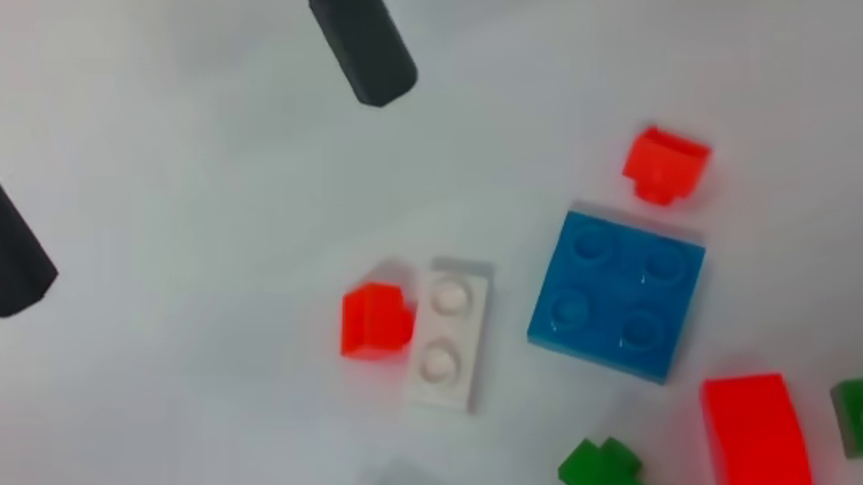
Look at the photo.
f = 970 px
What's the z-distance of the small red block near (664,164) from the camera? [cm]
22.0 centimeters
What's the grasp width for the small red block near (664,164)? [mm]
16 millimeters
